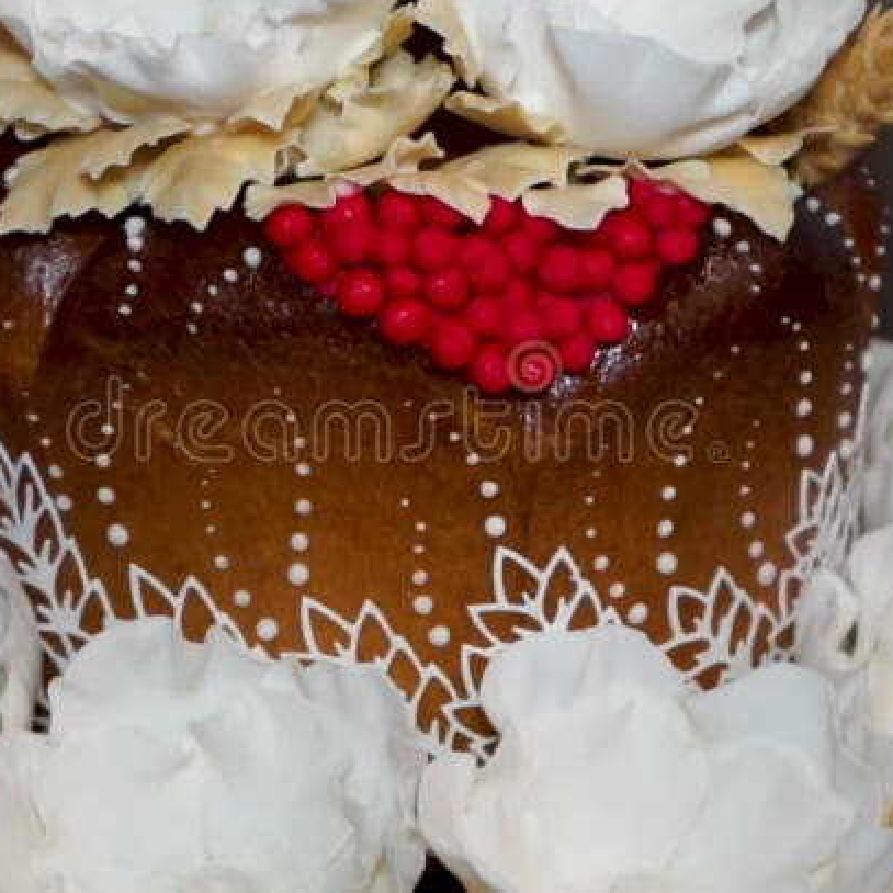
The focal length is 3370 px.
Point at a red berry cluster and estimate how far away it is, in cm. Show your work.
Location: (492, 275)
Edges: (290, 266), (694, 257)
Size in pixels = sqrt((694 - 290)^2 + (266 - 257)^2) = 404 px
Real size: about 9.9 cm
Depth = focal length * real size / size in pixels = 3370 * 9.9 / 404 = 82.6 cm
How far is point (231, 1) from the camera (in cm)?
83.6
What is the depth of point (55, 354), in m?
0.859
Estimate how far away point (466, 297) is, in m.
0.826
